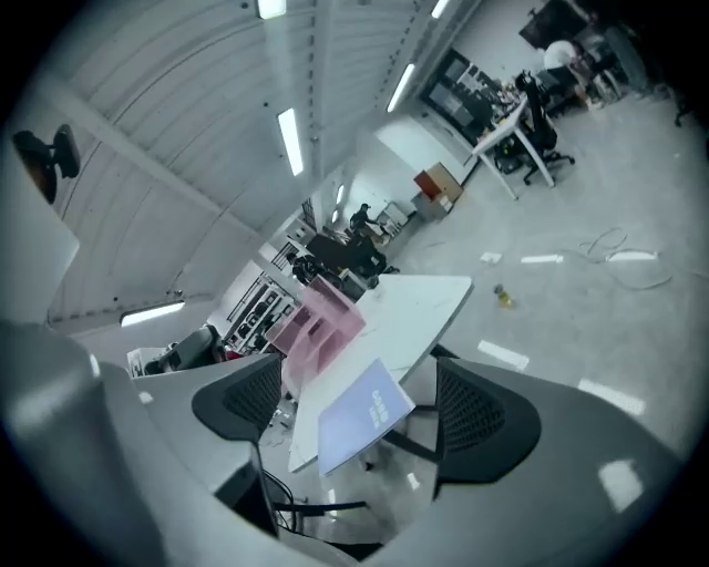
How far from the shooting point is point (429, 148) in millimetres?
3206

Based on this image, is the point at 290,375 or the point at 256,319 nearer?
the point at 290,375

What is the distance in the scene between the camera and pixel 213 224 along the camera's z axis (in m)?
2.096

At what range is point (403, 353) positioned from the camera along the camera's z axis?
36.0cm

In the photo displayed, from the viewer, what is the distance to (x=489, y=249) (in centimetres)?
138.5

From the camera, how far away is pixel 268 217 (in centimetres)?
349.1

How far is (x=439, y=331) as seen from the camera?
12.58 inches

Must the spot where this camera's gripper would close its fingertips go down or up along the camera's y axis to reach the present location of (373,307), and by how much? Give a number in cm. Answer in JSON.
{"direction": "down", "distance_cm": 7.7}

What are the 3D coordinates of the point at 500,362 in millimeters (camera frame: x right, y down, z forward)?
(818, 480, 709)

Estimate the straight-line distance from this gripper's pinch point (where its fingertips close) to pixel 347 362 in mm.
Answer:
504

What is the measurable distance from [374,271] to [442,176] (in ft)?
8.351

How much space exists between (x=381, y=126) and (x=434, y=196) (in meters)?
2.036

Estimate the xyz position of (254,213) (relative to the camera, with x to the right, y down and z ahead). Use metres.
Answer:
(-1.995, -1.280, 2.903)

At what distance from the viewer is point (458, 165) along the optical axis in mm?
3317

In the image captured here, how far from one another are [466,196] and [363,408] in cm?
376.5

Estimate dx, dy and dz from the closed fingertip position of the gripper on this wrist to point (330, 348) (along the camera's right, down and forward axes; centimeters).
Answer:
(-9.9, 25.4, 58.5)

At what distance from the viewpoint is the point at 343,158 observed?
373.2 cm

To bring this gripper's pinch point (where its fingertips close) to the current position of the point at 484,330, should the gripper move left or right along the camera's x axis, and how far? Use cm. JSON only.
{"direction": "right", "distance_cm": 87.5}

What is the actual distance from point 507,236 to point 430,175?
2.442 metres

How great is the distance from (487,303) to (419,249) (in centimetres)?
214.6

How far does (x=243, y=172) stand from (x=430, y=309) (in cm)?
281.8

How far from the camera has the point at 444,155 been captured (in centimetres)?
326.7

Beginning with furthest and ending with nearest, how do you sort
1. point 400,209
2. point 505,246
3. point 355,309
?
point 400,209 → point 505,246 → point 355,309

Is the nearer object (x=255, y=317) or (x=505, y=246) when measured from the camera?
(x=505, y=246)

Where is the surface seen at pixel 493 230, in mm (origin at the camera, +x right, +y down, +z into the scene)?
(1502, -510, 1481)

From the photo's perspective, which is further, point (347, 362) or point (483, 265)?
point (483, 265)

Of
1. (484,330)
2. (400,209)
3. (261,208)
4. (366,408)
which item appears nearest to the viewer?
(366,408)
